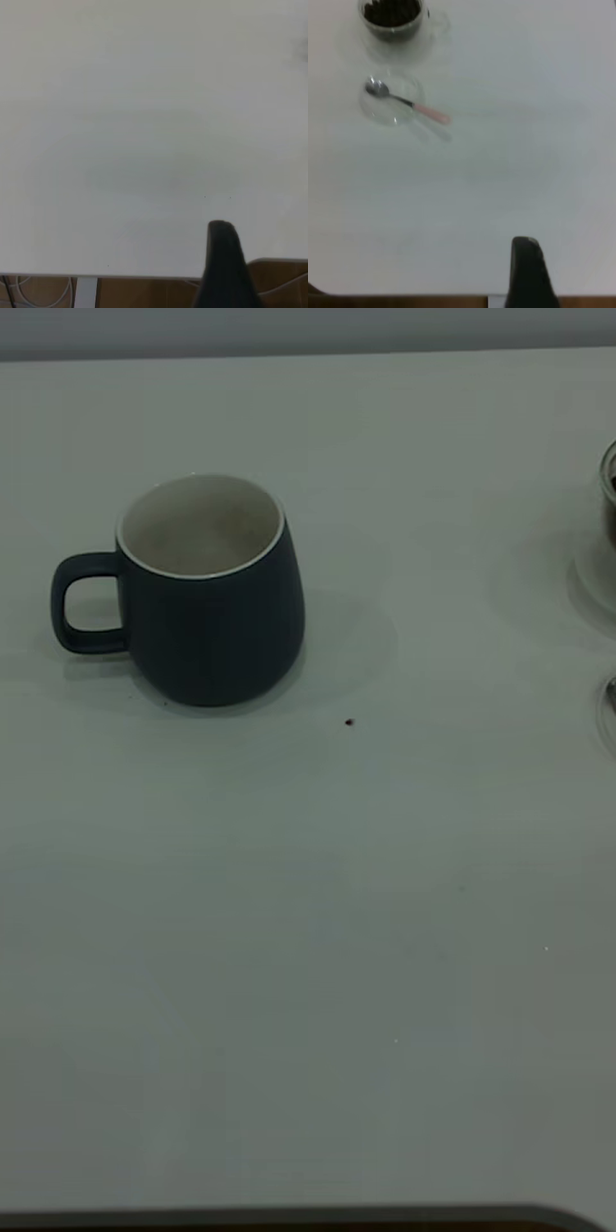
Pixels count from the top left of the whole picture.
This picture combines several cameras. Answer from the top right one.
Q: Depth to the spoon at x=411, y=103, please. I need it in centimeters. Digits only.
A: 53.0
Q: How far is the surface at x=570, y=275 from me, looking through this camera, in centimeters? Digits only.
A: 44.4
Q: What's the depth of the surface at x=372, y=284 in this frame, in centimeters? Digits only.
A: 43.0
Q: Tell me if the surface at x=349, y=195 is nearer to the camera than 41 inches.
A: yes
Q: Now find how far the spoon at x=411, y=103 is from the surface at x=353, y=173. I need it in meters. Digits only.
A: 0.123
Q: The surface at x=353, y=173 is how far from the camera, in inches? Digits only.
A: 19.0
